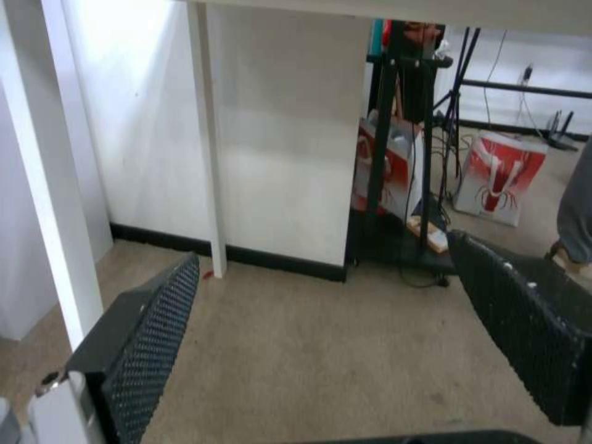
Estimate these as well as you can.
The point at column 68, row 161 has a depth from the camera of 41.3 centimeters.
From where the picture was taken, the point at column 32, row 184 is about 39.4 centimeters away.
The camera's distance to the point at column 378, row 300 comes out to 103.5 centimeters.
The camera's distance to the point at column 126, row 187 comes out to 108.2 centimeters.
